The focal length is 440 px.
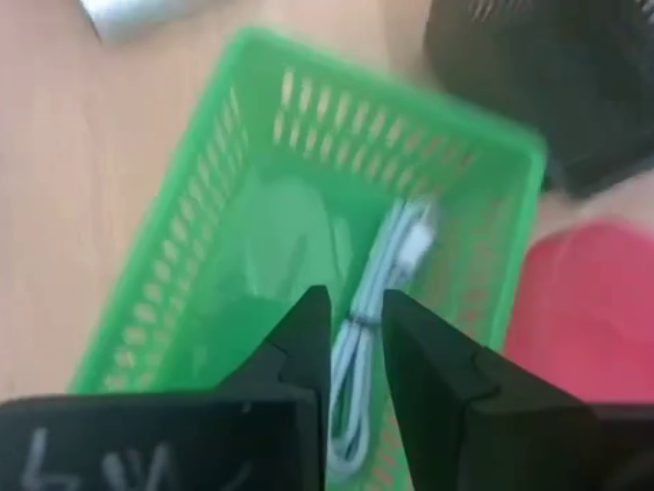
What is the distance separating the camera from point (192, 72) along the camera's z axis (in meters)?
0.195

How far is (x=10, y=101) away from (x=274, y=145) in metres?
0.110

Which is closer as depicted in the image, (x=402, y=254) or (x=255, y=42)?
(x=255, y=42)

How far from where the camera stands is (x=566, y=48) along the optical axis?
233 millimetres

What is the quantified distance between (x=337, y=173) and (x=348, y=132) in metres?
0.026

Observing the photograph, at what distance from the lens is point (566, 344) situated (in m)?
0.199

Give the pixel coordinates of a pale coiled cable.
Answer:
(364, 303)

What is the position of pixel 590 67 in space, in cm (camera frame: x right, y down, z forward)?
(13.9, -9.4, 23.3)

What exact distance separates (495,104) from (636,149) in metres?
0.077

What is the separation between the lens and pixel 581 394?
19.5 centimetres

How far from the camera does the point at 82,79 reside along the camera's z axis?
7.28 inches

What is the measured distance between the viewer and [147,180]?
0.181 m

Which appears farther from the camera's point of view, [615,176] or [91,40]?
[91,40]

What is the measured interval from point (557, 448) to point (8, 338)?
0.184m

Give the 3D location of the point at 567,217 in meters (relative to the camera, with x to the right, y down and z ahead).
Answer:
(0.116, -0.014, 0.215)

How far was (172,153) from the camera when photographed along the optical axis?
186 millimetres

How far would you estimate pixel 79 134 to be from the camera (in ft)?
0.591
